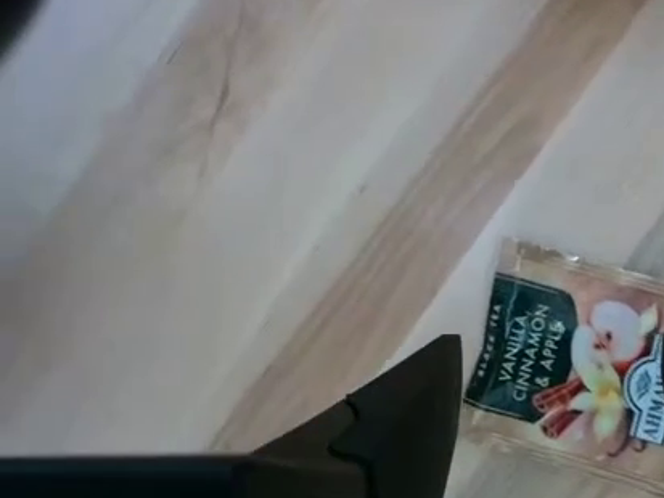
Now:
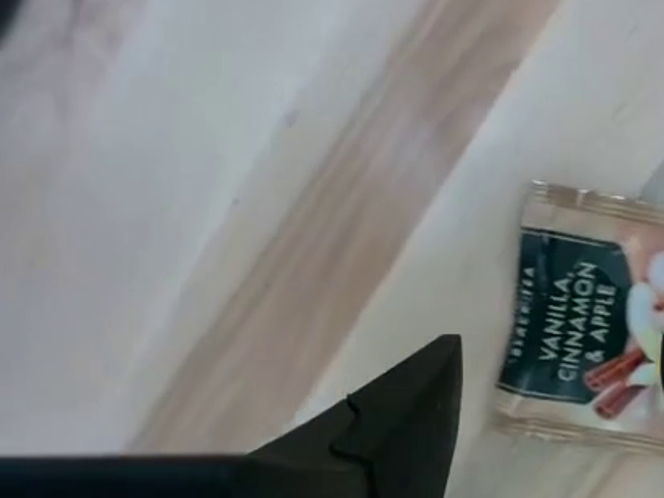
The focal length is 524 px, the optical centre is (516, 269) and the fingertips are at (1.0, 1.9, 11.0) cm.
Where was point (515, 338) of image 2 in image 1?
[481, 362]
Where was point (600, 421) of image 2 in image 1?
[545, 439]
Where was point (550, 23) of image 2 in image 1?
[564, 120]
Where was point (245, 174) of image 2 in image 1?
[323, 228]
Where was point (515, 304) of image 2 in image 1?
[485, 333]
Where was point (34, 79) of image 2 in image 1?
[182, 155]
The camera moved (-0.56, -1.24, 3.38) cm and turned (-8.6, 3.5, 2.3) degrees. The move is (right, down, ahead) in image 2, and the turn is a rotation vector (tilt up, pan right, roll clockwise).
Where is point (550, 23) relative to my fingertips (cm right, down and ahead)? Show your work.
Same point in image 1: (564, 120)
Lens distortion: small
Without the rotation = (564, 120) rotated by (8.6, -3.5, -2.3) degrees = (526, 30)
Parallax in x = 526 - 550 = -24 px
Pixels from centre = 526 - 516 = 10 px
Depth = (focal length * move right - pixels from centre * move ahead) / parallax = (524 * (-0.56) - 10 * 3.38) / (-24) = (-293.44 - 33.8) / (-24) = -327.24 / (-24) = 13.6 cm
Right of the camera = (x - centre x) * depth / focal length = (550 - 516) * 13.6 / 524 = 0.9 cm
Down from the camera = (y - centre y) * depth / focal length = (23 - 269) * 13.6 / 524 = -6.4 cm
From the fingertips = (right, down, depth) - fingertips = (0.9, -6.4, 13.6) - (1.0, 1.9, 11.0) = (-0.1, -8.3, 2.6) cm
Between the fingers? no
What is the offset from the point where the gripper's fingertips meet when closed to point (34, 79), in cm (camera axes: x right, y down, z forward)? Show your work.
Same point in image 1: (182, 155)
Lens distortion: small
Without the rotation = (182, 155) rotated by (8.6, -3.5, -2.3) degrees = (112, 78)
Parallax in x = 112 - 34 = 78 px
Pixels from centre = 112 - 516 = -404 px
Depth = (focal length * move right - pixels from centre * move ahead) / parallax = (524 * (-0.56) - (-404) * 3.38) / 78 = (-293.44 - (-1365.52)) / 78 = 1072.08 / 78 = 13.7 cm
Right of the camera: about -12.8 cm
Down from the camera: about -5.1 cm
From the fingertips = (right, down, depth) - fingertips = (-12.8, -5.1, 13.7) - (1.0, 1.9, 11.0) = (-13.8, -7.0, 2.7) cm
Between the fingers? no
